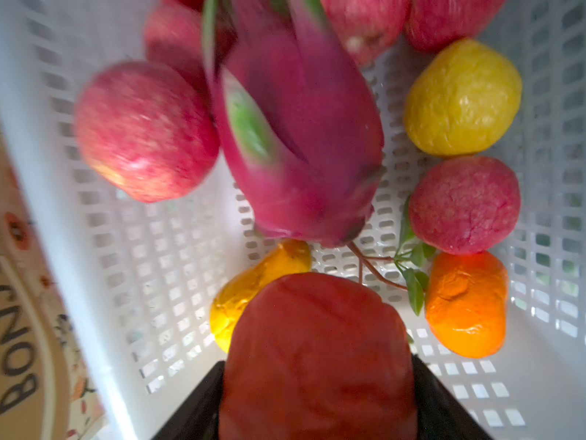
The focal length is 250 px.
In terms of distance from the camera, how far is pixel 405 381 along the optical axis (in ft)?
0.217

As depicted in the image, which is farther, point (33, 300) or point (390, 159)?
point (33, 300)

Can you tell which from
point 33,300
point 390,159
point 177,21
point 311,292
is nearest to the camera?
point 311,292

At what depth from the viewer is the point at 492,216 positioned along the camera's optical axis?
116 millimetres

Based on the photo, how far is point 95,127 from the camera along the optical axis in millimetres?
108

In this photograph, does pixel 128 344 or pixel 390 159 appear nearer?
pixel 128 344

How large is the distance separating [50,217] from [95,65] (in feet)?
0.258

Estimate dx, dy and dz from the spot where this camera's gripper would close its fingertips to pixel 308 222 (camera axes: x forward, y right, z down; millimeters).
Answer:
(28, 1, -52)

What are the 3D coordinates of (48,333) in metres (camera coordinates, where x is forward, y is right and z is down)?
(0.200, -0.182, 0.080)

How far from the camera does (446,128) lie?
122 millimetres

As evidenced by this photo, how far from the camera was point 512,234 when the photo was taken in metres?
0.142

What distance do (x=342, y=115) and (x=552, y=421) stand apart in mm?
170

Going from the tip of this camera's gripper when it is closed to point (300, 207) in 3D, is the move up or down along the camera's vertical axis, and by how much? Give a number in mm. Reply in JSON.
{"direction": "up", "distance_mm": 59}

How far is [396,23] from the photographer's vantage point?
125mm

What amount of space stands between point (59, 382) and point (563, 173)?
0.341 m

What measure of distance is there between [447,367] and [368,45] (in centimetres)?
18.5

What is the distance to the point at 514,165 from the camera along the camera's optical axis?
132 millimetres

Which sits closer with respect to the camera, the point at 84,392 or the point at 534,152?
the point at 534,152

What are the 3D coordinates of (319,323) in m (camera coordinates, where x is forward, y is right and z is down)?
(0.070, 0.008, 0.028)

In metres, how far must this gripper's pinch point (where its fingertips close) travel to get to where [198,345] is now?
0.116

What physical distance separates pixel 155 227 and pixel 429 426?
0.163 m

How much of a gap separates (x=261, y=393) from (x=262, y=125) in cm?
8.1

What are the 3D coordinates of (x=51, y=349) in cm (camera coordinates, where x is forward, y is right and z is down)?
(19.7, -17.9, 9.0)

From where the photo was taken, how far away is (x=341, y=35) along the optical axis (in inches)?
4.94

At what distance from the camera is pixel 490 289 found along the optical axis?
12.4cm

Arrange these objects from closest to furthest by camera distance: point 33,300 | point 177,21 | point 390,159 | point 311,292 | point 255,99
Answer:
1. point 311,292
2. point 255,99
3. point 177,21
4. point 390,159
5. point 33,300

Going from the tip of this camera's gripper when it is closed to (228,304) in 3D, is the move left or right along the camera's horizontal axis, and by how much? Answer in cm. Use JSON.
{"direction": "left", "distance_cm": 4.7}
